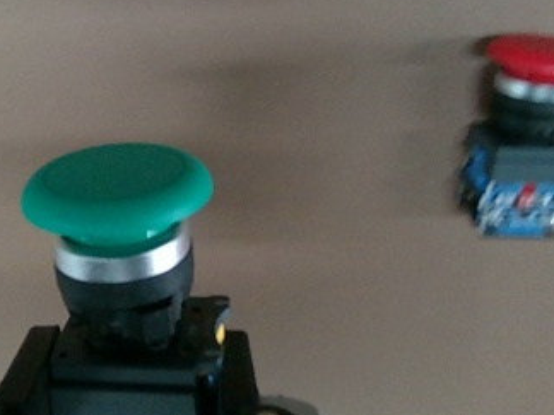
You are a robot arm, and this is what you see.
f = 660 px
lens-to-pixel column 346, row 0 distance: 268mm.
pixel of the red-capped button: column 532, row 118
